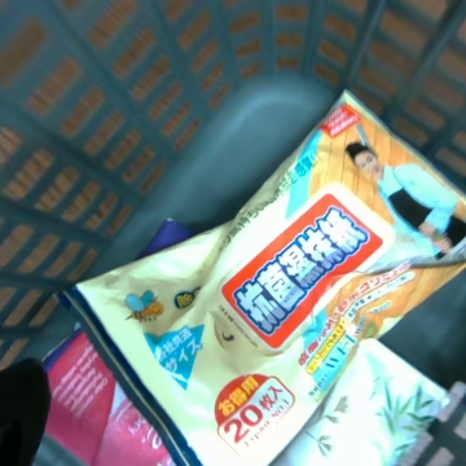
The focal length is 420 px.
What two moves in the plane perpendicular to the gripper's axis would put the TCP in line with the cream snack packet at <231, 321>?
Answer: Left: 1.4 cm, down: 6.3 cm
